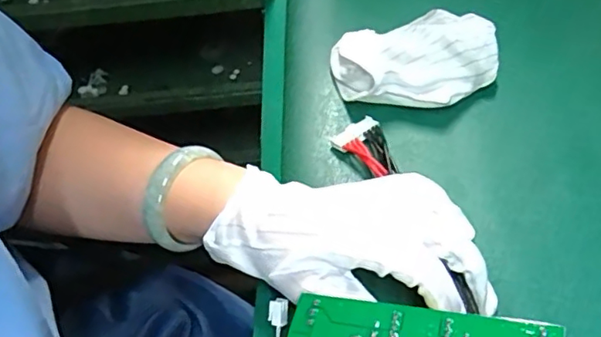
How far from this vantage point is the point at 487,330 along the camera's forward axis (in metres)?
0.249

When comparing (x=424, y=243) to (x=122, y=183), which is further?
(x=122, y=183)

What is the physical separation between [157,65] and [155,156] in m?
0.341

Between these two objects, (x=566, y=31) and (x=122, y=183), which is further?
(x=566, y=31)

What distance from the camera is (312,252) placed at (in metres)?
0.296

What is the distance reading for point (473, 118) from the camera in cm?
41.3

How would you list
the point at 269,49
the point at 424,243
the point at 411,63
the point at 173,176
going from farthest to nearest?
the point at 269,49
the point at 411,63
the point at 173,176
the point at 424,243

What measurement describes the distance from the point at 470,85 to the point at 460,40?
1.42 inches

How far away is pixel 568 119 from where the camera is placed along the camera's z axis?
1.311 feet

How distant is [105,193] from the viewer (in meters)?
0.357

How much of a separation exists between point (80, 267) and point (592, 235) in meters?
0.385

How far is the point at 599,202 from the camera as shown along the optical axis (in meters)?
0.352

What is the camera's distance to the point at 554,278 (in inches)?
12.73

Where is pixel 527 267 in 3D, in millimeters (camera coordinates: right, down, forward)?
(141, 62, 331)

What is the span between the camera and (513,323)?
247 mm

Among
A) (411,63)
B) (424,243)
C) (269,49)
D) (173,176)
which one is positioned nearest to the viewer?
(424,243)

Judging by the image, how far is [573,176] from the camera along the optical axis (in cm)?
36.6

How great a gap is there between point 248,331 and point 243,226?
0.482 feet

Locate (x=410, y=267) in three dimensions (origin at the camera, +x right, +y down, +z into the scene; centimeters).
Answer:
(5.9, 5.3, 28.7)

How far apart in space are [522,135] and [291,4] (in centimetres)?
23.8

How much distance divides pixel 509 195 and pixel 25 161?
1.001 feet

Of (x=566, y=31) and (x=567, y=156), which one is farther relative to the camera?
(x=566, y=31)

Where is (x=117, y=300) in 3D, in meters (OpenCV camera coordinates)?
(-0.141, 0.104, 0.448)
